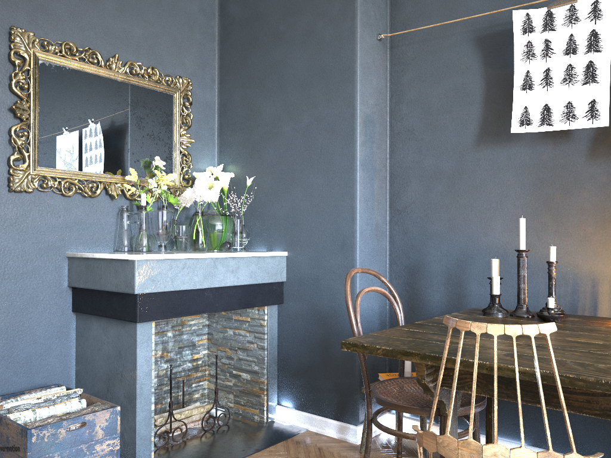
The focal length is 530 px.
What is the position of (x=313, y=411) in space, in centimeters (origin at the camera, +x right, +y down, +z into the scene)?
(4, 96, 292)

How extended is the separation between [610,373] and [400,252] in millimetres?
1714

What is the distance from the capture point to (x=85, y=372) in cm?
264

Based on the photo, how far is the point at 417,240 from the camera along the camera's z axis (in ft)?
9.36

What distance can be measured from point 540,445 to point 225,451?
4.87ft

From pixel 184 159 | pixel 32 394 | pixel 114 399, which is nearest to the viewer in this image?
pixel 32 394

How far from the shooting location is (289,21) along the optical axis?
10.0 feet

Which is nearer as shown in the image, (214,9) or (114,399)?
(114,399)

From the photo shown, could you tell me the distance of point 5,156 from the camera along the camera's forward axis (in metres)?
2.45

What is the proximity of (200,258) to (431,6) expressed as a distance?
1.80 metres

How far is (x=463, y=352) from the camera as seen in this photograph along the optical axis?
1.46 m

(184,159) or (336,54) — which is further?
(184,159)

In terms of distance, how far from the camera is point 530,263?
2.48m

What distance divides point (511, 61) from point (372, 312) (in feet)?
4.70

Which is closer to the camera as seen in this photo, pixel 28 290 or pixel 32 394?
pixel 32 394

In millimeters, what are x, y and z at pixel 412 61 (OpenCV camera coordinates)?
(584, -961, 2882)

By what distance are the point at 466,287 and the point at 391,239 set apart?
19.5 inches

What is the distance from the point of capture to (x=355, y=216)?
2.75m

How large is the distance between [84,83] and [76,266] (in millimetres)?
944

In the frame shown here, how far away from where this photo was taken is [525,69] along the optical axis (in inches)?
94.9

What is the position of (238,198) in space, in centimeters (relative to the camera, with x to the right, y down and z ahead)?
(-42, -24, 331)

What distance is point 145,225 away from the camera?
2801 millimetres

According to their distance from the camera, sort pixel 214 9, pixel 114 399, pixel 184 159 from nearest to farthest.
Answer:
pixel 114 399 → pixel 184 159 → pixel 214 9
